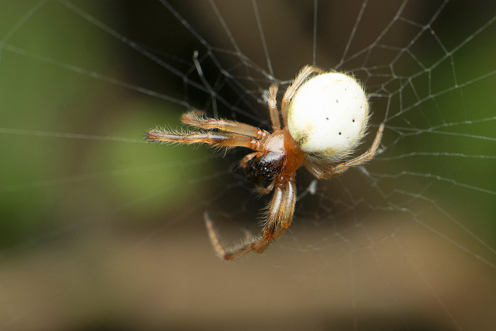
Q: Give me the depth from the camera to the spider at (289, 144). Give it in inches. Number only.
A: 1.1
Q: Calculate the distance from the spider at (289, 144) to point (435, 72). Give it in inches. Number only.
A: 0.4
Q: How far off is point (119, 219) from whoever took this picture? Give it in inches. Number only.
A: 1.3
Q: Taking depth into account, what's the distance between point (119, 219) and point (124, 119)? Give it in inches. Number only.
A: 0.3
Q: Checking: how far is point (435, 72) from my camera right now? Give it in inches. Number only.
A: 1.1
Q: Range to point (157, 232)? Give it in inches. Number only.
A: 1.3
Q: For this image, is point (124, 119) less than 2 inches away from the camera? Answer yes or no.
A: yes
